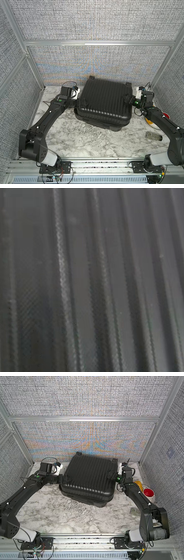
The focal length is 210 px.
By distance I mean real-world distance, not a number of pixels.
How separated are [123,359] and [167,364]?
25 mm

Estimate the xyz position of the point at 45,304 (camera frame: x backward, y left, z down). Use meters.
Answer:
(-0.079, 0.018, 0.009)

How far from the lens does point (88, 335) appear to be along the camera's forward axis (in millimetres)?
84

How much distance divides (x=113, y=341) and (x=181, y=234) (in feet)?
0.248

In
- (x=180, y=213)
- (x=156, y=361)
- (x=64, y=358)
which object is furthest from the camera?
(x=180, y=213)

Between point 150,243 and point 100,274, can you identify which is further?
point 150,243

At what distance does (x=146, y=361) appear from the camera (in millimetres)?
96

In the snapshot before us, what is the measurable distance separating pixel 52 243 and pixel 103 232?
2.6 centimetres

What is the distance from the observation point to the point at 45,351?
2.97 inches

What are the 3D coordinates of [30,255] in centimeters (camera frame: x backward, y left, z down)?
(-8.2, 2.5, -0.9)

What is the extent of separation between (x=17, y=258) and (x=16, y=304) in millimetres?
17

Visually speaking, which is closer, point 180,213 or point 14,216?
point 14,216

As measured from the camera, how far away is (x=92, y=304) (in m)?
0.088

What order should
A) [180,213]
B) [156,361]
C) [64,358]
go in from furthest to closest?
1. [180,213]
2. [156,361]
3. [64,358]

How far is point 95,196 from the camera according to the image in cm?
10.2

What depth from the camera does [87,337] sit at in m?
0.083

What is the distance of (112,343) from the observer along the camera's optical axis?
0.089 meters

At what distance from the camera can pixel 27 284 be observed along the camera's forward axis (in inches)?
3.11

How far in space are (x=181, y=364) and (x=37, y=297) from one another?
0.251ft

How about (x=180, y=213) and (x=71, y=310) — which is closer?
(x=71, y=310)

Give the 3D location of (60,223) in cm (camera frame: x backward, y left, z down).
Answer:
(-8.9, 1.4, -2.2)

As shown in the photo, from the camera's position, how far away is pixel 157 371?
3.84 inches
